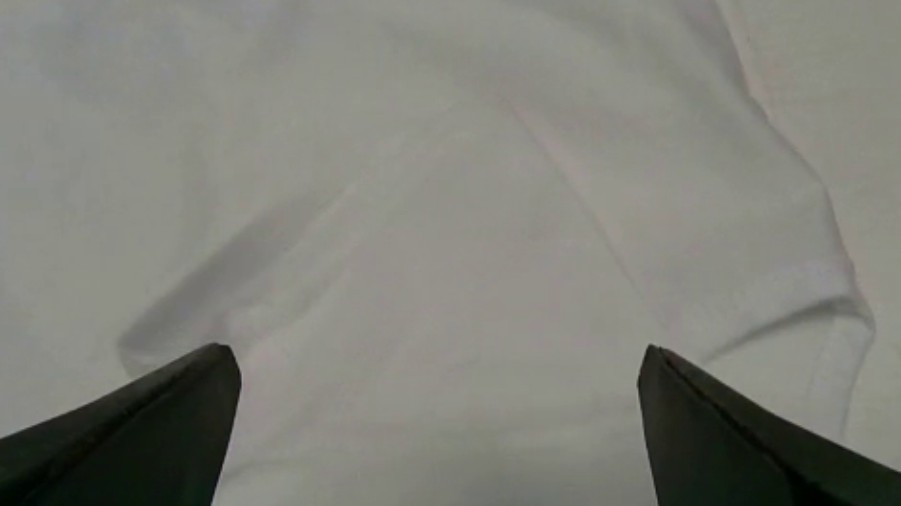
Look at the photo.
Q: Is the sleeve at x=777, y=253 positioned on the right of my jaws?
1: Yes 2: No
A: 1
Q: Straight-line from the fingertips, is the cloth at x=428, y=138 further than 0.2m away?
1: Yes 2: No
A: 2
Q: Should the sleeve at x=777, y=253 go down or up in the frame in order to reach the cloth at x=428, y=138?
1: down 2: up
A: 2
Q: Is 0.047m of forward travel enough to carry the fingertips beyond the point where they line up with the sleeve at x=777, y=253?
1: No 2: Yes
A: 1
